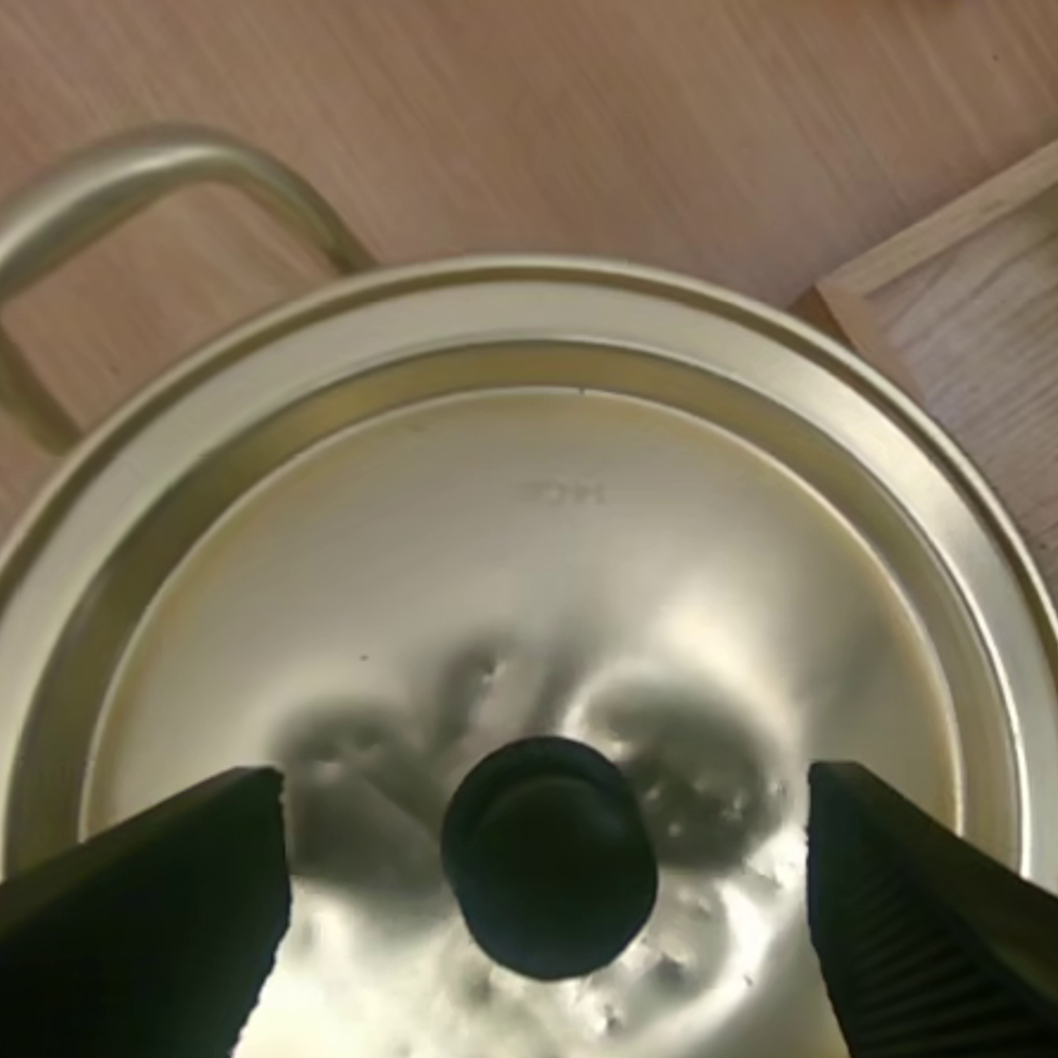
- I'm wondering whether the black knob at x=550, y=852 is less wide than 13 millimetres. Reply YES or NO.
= NO
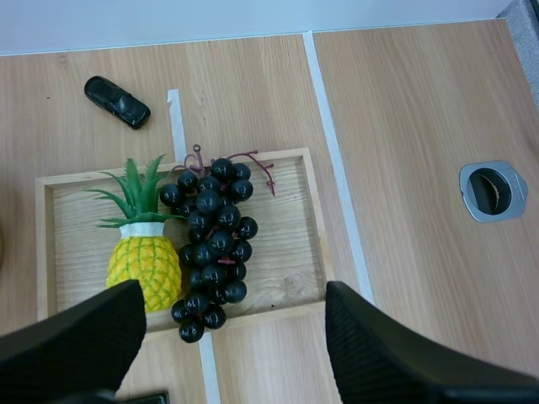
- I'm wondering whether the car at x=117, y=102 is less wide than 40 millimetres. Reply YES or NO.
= YES
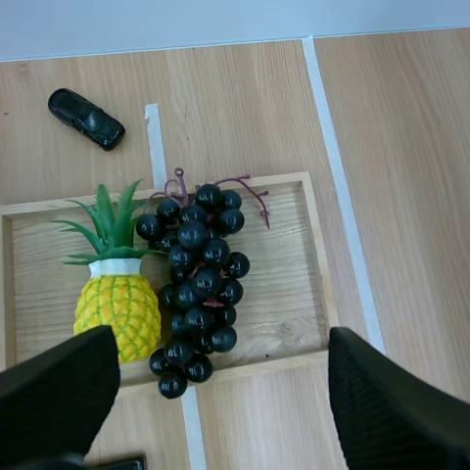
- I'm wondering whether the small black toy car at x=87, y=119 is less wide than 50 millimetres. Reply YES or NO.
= YES
